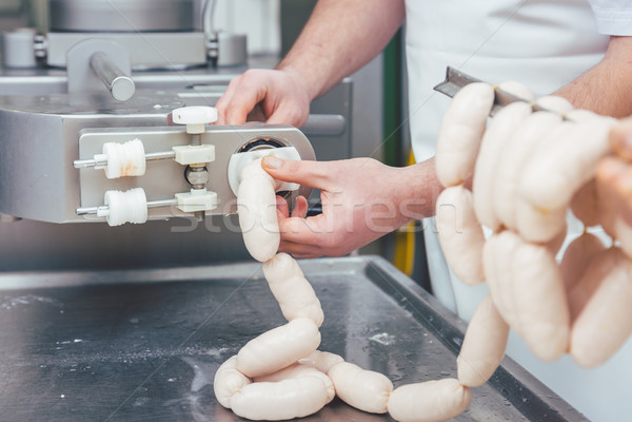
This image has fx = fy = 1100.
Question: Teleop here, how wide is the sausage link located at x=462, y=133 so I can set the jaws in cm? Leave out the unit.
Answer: 3.7

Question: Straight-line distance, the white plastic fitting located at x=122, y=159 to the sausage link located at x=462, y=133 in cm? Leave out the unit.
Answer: 37.3

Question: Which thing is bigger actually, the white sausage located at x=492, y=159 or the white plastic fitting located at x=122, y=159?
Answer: white sausage

